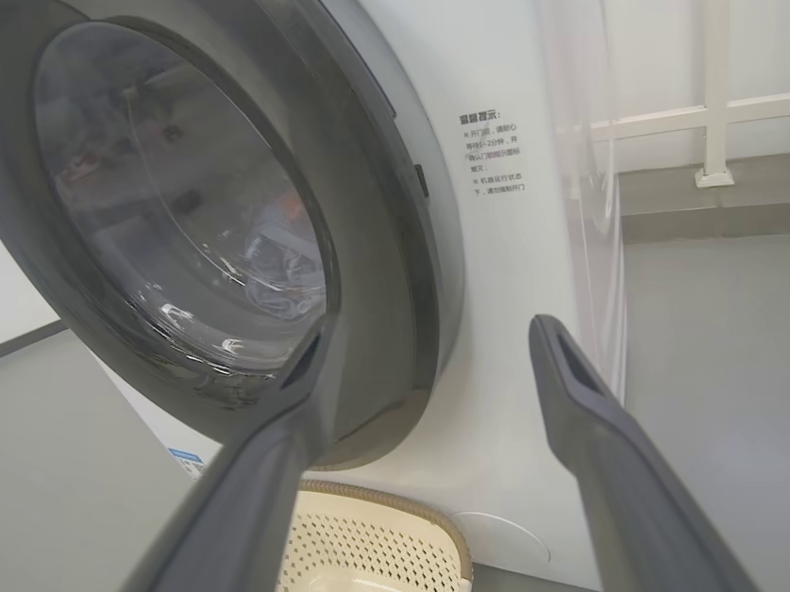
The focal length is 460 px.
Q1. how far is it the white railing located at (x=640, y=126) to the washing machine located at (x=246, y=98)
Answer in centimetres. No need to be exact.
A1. 107

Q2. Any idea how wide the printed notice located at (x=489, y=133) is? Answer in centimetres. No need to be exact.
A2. 3

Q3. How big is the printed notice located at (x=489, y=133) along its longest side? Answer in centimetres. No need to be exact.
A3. 5

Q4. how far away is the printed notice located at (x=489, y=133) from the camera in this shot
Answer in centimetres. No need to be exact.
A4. 25

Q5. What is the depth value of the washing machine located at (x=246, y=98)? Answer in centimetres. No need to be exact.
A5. 25

